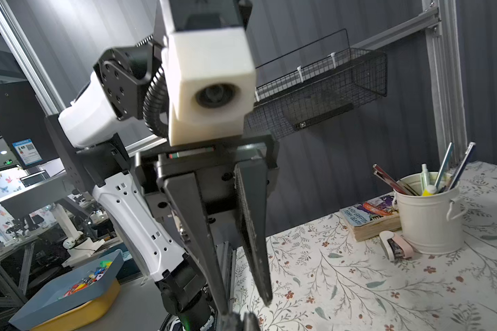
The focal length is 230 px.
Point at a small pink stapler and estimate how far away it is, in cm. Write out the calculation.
Position in the image: (396, 246)
Opposite edges: (389, 231), (402, 257)
Apparent span = √((402 − 389)² + (257 − 231)²) = 29 px
Actual span ≈ 5.4 cm
Distance from the camera = focal length × actual span ÷ apparent span = 230 × 5.4 ÷ 29 = 42.8 cm
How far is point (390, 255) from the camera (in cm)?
44.0
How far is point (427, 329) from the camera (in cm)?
32.2
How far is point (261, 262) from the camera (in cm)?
13.3
